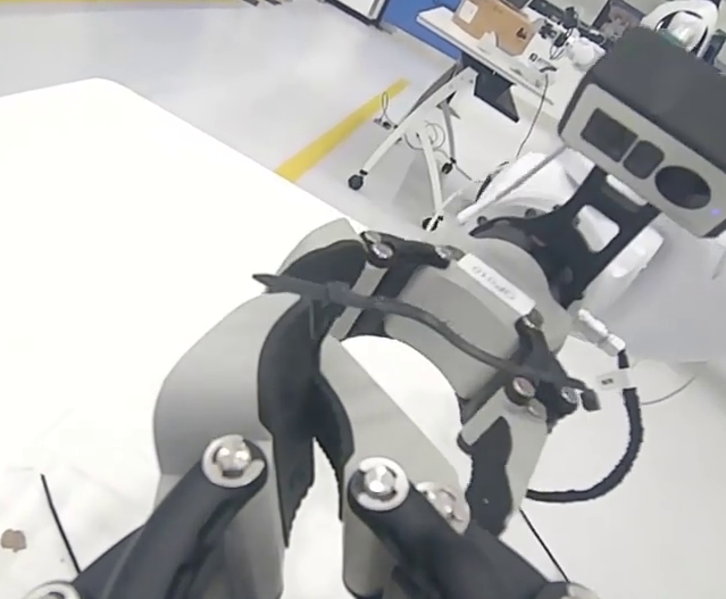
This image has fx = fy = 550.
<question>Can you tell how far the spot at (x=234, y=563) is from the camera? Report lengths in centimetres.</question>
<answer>about 8.5 cm</answer>
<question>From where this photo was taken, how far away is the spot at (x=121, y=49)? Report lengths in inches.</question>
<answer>about 107.9 in</answer>
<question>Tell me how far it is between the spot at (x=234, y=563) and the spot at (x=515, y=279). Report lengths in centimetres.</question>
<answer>about 17.5 cm</answer>
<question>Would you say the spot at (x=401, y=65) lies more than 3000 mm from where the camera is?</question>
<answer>yes</answer>
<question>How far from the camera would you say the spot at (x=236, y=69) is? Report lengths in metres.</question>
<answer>about 3.331 m</answer>
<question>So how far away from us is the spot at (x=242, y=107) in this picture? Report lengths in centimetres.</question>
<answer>about 290.7 cm</answer>
